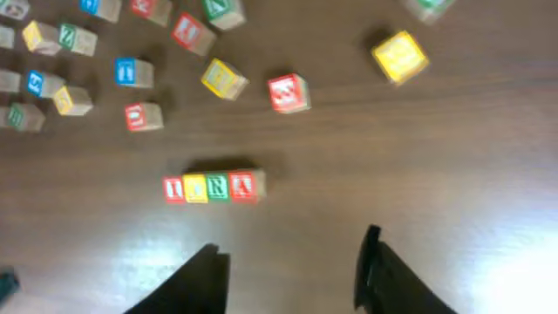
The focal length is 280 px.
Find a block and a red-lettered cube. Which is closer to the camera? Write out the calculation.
Block: pixel (402, 59), depth ≈ 24.4 cm
Red-lettered cube: pixel (173, 187), depth ≈ 34.1 cm
Compare the depths: 24.4 < 34.1
Answer: block
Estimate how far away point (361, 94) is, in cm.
28.7
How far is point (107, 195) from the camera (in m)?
0.420
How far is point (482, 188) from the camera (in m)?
0.260
